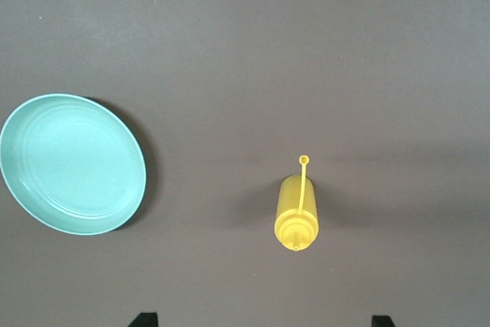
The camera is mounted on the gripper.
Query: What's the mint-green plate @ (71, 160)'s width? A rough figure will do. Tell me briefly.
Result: Around 0.20 metres across.
